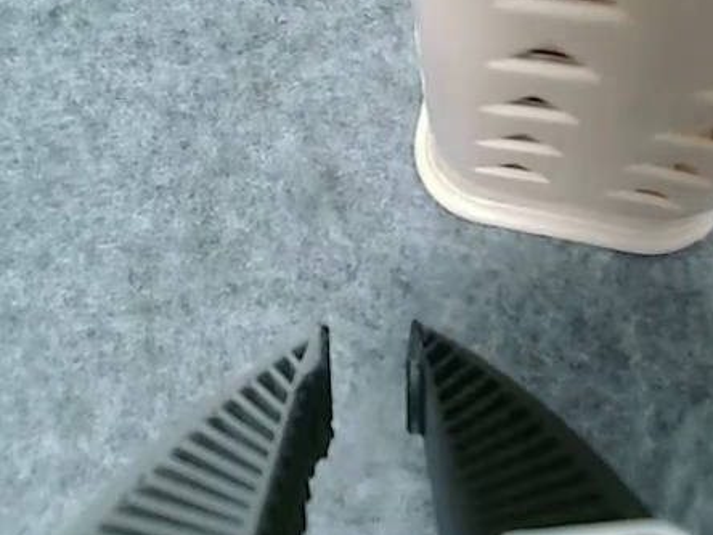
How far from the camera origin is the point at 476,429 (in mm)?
100

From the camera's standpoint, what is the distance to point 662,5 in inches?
2.67

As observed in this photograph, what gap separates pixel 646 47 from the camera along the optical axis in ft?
0.249

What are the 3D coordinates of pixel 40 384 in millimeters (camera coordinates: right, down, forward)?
(-64, 24, 155)

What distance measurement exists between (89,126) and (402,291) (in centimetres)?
7.7

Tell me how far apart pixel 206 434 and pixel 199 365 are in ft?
0.183

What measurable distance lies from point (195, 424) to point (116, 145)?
0.266 ft

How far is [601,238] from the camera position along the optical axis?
0.475 feet

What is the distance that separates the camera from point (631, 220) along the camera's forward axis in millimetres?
139

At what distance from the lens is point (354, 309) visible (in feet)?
0.498

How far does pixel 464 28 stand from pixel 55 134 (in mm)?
110

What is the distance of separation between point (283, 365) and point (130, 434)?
0.055 m

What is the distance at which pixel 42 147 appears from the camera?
16.0 cm

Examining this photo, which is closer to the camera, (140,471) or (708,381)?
(140,471)

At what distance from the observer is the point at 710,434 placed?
14.4cm

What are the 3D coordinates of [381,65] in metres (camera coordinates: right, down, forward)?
(0.005, -0.044, 0.156)

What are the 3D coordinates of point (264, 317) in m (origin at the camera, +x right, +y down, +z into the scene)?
(-0.019, 0.010, 0.153)

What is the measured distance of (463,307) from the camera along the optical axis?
150 mm

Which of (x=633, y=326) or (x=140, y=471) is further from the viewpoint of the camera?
(x=633, y=326)

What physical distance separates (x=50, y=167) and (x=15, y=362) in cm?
4.1

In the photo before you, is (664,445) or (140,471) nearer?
(140,471)
